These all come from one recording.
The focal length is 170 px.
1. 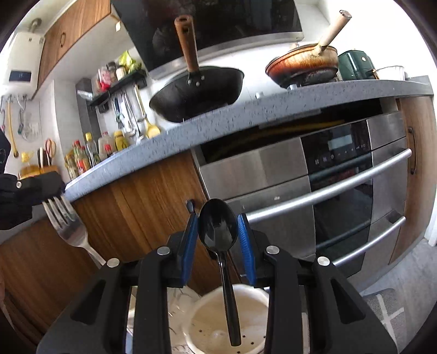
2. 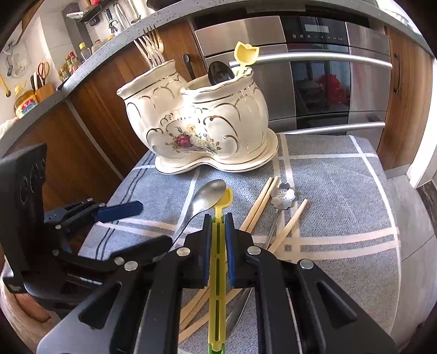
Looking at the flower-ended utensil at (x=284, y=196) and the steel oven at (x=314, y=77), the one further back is the steel oven.
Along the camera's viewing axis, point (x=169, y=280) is 2.3 in out.
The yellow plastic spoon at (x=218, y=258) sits 4.0 in from the camera.
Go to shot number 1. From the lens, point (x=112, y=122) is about 33.6 in away.
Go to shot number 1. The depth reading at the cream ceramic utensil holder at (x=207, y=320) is 4.3 in.
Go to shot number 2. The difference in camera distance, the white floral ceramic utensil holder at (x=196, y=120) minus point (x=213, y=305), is 3.2 in.
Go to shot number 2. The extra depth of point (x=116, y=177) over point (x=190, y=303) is 19.2 in.
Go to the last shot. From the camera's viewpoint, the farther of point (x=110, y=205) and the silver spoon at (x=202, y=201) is point (x=110, y=205).
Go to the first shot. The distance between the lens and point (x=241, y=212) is 12.7 in.
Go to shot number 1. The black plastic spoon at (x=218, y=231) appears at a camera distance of 4.7 in.
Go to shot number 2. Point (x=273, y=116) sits 16.5 in from the camera.
